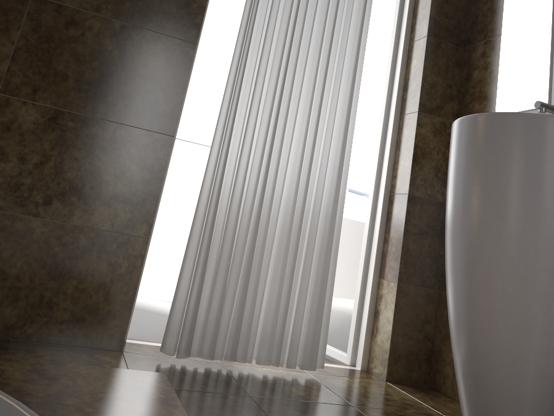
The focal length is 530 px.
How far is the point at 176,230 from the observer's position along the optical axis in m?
4.39

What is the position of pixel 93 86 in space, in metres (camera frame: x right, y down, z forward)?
(-0.63, -0.41, 1.80)

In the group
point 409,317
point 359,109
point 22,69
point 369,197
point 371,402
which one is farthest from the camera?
point 359,109

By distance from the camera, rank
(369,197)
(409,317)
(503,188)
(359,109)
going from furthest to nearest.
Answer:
1. (359,109)
2. (369,197)
3. (409,317)
4. (503,188)

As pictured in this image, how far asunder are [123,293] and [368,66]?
1580 mm

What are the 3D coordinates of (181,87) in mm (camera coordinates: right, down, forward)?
(-349, -432, 1905)

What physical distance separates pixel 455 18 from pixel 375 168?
31.3 inches

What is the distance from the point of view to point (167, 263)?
438cm

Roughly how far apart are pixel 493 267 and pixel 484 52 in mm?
1144

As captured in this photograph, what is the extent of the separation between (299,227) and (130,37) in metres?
0.93

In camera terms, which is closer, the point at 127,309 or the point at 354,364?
the point at 127,309

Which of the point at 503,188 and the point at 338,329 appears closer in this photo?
the point at 503,188

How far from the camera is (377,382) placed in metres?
2.18

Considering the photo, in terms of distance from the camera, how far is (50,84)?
1.74 m

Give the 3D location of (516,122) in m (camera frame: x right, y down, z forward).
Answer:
(0.67, -0.24, 1.47)

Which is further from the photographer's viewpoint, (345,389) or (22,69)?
(345,389)

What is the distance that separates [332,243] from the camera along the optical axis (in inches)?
83.4

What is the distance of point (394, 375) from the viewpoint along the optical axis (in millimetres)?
2237

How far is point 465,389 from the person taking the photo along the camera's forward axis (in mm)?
1597

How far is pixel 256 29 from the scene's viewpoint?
6.48ft

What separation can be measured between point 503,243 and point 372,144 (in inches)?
43.9

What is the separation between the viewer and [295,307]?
2066 millimetres

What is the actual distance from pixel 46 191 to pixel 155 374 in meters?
0.83
